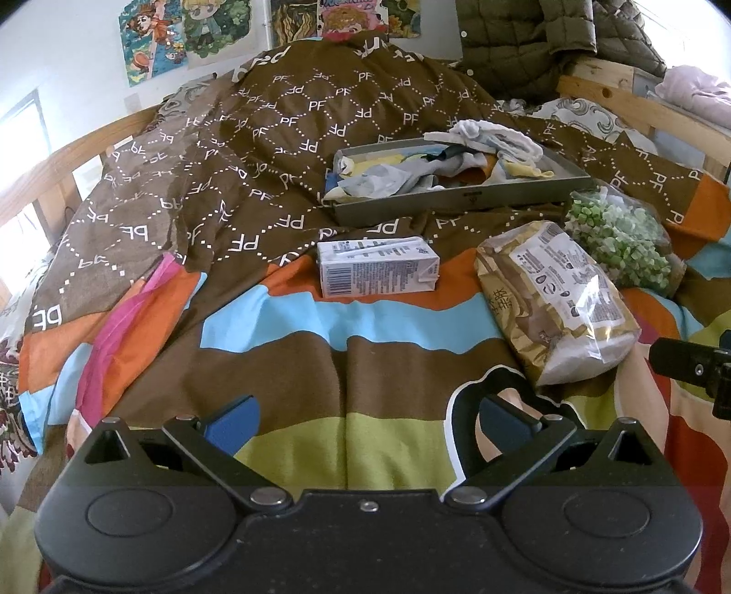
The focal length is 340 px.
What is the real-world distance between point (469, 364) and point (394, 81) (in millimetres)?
652

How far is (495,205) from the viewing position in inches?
15.40

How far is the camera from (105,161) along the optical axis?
14.92 inches

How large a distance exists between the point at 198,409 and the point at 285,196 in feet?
1.096

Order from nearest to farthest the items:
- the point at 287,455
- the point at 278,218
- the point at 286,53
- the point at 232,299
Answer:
the point at 287,455, the point at 232,299, the point at 278,218, the point at 286,53

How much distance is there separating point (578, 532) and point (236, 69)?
975mm

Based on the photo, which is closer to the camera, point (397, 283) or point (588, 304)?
point (588, 304)

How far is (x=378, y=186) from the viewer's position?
1.323 feet

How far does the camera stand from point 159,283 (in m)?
0.239

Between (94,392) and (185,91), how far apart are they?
1032 millimetres

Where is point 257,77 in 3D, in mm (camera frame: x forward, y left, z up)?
(626, 262, 556)

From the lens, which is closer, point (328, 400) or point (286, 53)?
point (328, 400)

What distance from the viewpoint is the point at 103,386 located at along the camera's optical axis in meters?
0.155

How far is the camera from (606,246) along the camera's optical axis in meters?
0.289

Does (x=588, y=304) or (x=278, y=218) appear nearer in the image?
(x=588, y=304)

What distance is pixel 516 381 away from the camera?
215 millimetres

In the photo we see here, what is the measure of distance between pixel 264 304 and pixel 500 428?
0.685 ft

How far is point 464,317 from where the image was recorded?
0.274 meters

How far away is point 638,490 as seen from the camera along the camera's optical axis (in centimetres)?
4.9

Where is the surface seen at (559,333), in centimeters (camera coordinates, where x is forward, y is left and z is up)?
(20.6, -12.9, -1.2)

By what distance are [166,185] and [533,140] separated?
63.5 centimetres

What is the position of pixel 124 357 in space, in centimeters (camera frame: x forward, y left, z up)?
(17.7, 15.7, -2.7)

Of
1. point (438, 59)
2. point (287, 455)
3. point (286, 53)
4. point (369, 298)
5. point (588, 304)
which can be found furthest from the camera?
point (438, 59)
